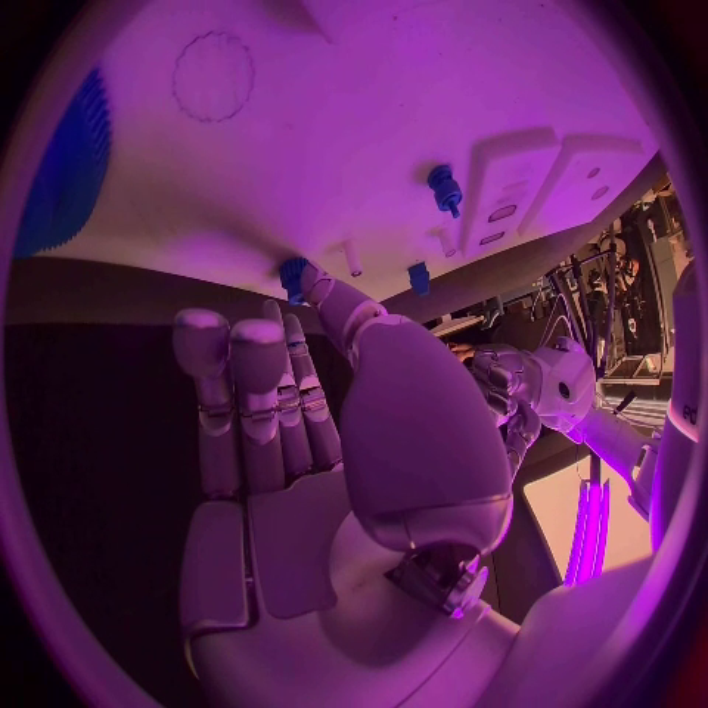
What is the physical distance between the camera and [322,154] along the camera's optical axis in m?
0.061

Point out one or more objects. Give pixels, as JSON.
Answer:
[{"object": "ridged blue disc", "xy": [71, 164]}]

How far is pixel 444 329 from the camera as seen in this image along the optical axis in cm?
148.0

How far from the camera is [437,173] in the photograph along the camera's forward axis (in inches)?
3.03

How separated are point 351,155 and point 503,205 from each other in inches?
4.28

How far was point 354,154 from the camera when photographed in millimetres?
64

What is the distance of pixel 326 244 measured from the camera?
0.386ft

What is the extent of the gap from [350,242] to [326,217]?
0.027 m

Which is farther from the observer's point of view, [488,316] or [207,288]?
[488,316]

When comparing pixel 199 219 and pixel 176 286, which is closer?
pixel 199 219

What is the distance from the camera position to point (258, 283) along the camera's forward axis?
0.134 m

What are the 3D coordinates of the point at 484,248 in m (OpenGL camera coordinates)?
(0.135, 0.083, -0.159)

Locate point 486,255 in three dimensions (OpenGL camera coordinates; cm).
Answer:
(16.4, 9.3, -19.3)

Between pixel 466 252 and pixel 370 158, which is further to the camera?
pixel 466 252

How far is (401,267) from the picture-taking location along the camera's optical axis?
18.0cm

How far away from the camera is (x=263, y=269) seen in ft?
0.392

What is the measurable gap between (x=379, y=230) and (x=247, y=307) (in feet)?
0.413

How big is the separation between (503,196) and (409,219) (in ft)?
0.211
